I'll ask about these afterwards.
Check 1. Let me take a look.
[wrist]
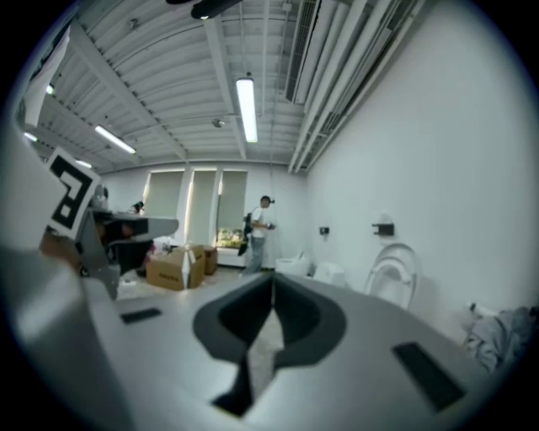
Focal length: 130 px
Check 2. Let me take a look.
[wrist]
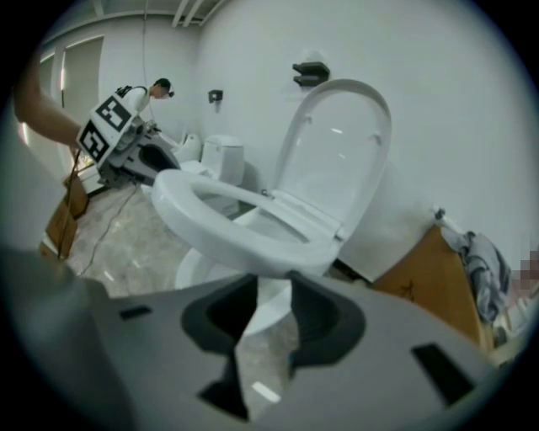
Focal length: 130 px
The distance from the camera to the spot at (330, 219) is 0.45 meters.
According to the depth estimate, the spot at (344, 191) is 0.41 meters from the camera.
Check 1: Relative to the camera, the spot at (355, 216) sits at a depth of 1.28 meters.
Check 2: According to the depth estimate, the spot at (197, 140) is 1.37 meters from the camera.
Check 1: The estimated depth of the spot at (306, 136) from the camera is 2.03 meters.
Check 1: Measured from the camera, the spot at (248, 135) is 1.89 meters away.
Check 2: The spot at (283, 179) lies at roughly 0.56 meters from the camera.
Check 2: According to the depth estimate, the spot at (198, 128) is 1.68 meters from the camera.
